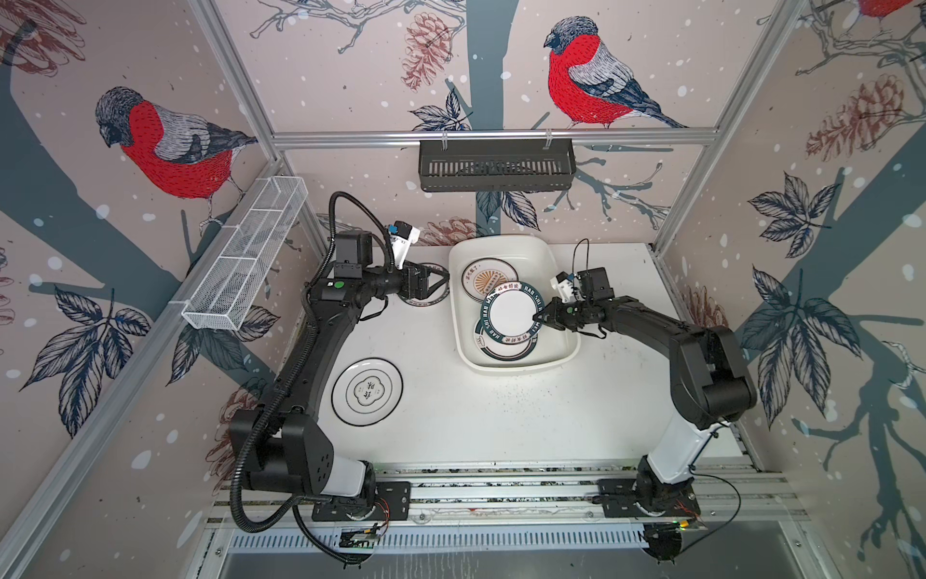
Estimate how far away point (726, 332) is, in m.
0.518
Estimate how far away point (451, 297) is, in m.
0.991
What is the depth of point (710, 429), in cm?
52.7
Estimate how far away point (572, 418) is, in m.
0.863
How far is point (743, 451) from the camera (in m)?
0.830
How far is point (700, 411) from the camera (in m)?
0.487
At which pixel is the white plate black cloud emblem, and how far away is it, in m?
(367, 391), 0.903 m
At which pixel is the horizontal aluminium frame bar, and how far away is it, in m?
(711, 141), 0.939 m
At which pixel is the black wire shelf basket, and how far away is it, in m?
(444, 165), 0.955 m
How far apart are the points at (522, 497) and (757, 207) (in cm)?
85.0
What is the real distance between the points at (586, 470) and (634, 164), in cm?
84.1
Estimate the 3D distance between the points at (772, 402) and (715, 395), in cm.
46.6
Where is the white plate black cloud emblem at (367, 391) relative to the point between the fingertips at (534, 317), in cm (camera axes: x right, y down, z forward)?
-43.7, 18.6, -3.9
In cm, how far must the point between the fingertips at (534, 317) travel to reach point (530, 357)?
11.0
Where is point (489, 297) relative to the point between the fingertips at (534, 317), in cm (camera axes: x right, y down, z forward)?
-11.7, -5.2, 5.4
